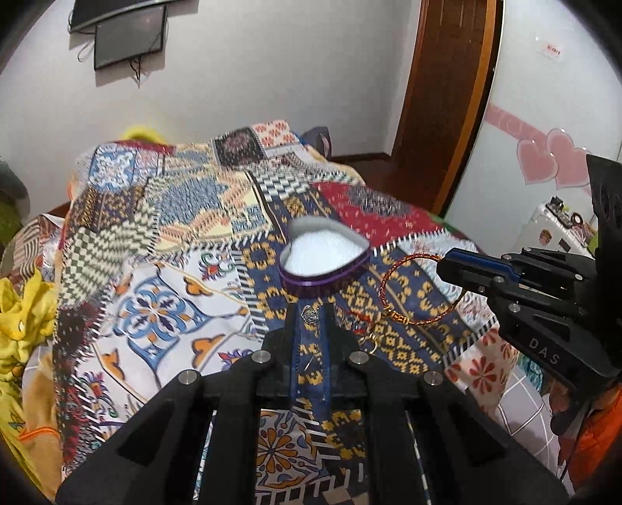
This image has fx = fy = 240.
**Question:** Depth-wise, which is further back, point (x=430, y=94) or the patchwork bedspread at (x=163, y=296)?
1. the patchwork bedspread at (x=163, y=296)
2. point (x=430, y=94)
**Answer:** 2

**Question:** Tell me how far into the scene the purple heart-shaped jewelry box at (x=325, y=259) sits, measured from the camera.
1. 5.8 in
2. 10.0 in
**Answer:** 2

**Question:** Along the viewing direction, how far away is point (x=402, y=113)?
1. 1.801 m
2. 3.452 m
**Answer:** 1

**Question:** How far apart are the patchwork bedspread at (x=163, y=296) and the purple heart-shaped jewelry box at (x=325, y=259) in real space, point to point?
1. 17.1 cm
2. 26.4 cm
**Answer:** 1

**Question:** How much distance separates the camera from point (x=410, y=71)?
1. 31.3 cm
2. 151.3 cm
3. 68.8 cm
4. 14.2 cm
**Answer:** 2

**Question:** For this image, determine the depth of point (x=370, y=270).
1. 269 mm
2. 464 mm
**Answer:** 1

